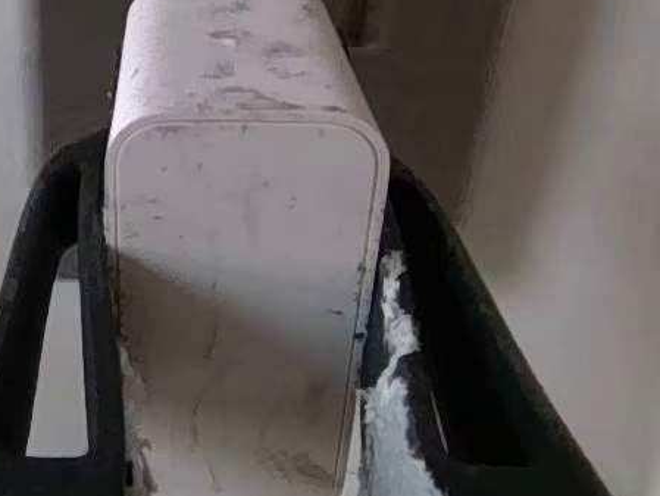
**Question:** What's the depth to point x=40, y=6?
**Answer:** approx. 6.4 inches

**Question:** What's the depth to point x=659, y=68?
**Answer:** approx. 7.7 inches

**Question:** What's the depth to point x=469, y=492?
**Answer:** approx. 3.1 inches

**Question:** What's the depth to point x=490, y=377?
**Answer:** approx. 3.5 inches

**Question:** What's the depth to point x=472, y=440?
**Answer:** approx. 3.6 inches

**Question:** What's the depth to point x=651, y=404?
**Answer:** approx. 9.6 inches

